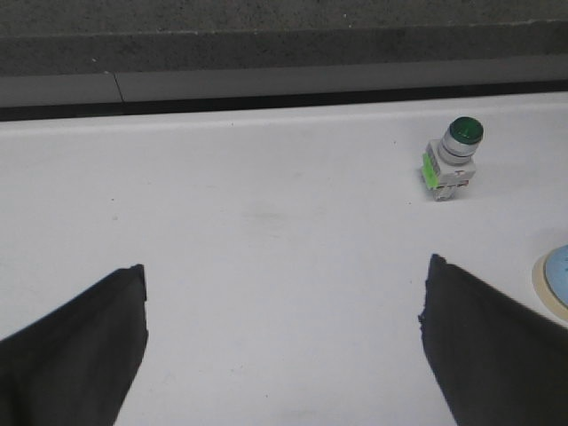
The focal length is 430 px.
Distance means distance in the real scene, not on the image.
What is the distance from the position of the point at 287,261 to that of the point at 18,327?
20.2 cm

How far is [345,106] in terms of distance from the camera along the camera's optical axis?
0.448m

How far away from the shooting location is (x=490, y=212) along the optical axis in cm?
38.5

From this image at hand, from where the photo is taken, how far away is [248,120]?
434mm

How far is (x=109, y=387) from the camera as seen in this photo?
0.088 metres

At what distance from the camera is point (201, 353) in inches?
12.26

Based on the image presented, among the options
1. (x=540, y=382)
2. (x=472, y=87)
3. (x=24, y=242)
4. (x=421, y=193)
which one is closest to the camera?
(x=540, y=382)

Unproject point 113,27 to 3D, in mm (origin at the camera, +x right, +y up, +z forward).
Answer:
(-137, 132, 350)

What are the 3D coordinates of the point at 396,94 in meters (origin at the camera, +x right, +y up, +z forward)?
(0.117, 0.104, 0.460)

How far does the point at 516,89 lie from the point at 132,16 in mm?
386

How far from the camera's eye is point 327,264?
353 millimetres

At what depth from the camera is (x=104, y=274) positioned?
0.340 metres

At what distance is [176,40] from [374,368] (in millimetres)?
296

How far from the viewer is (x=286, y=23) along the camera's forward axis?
0.365 meters

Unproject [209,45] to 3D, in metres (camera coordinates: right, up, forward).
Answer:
(-0.062, 0.123, 0.365)

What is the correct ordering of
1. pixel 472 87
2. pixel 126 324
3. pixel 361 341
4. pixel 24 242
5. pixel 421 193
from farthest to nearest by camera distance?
pixel 472 87
pixel 421 193
pixel 24 242
pixel 361 341
pixel 126 324

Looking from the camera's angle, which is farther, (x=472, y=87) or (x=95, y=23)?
(x=472, y=87)

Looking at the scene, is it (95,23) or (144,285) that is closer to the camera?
(144,285)

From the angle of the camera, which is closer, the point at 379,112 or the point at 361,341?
the point at 361,341

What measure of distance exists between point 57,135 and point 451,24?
1.206 ft

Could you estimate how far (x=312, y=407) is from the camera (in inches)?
11.63

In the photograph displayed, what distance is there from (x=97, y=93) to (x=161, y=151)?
84 mm

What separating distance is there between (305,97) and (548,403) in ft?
1.336
